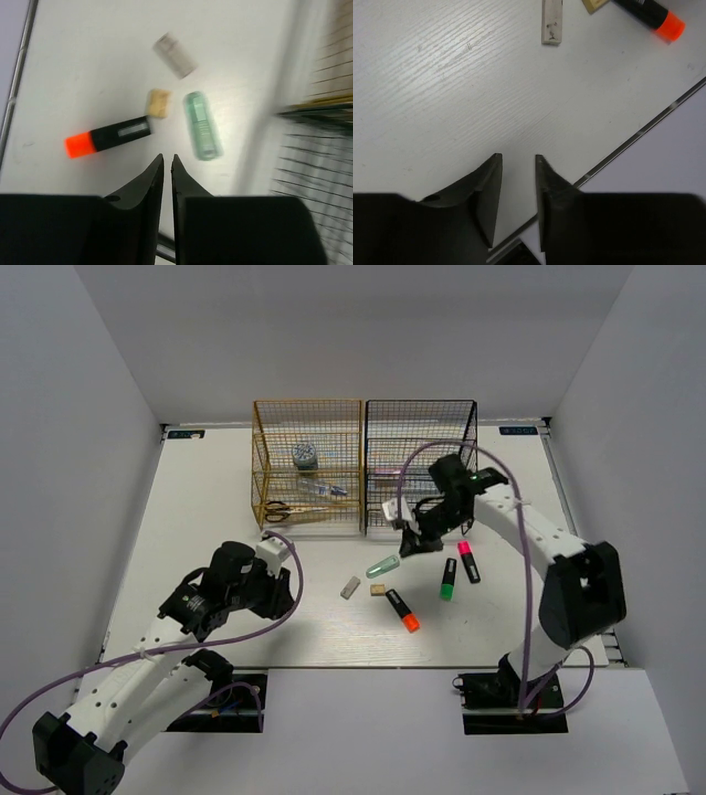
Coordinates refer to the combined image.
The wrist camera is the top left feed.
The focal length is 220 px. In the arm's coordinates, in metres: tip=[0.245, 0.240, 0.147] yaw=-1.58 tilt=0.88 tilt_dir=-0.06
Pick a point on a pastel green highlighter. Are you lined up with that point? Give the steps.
Pastel green highlighter: at (202, 126)
Where the gripper would land if lowered vertically: (165, 148)
Gap right in the picture ≈ 0.047 m
Gap up in the picture ≈ 0.027 m
Picture right, in the arm's axes = (cos(yaw), sin(yaw)) = (cos(-1.58), sin(-1.58)) = (-0.009, -1.000)
Picture up, in the arm's axes = (-sin(yaw), cos(yaw)) = (1.000, -0.009)
Move = gap right * picture right + gap up * picture up = 0.047 * (-0.009, -1.000) + 0.027 * (1.000, -0.009) = (0.027, -0.047) m
Target = tip + move = (0.245, 0.240) + (0.027, -0.047) = (0.272, 0.193) m
Distance to move = sqrt(0.027^2 + (-0.047)^2) = 0.054 m
Lined up (within 0.02 m)? 0.054 >= 0.02, so no
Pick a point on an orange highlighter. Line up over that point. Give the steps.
Orange highlighter: at (107, 136)
Where the gripper would land if lowered vertically: (165, 148)
Gap right in the picture ≈ -0.070 m
Gap up in the picture ≈ 0.015 m
Picture right, in the arm's axes = (cos(yaw), sin(yaw)) = (cos(-1.58), sin(-1.58)) = (-0.009, -1.000)
Picture up, in the arm's axes = (-sin(yaw), cos(yaw)) = (1.000, -0.009)
Move = gap right * picture right + gap up * picture up = -0.070 * (-0.009, -1.000) + 0.015 * (1.000, -0.009) = (0.016, 0.070) m
Target = tip + move = (0.245, 0.240) + (0.016, 0.070) = (0.261, 0.310) m
Distance to move = sqrt(0.016^2 + 0.070^2) = 0.072 m
Lined up already (within 0.02 m)? 0.072 >= 0.02, so no
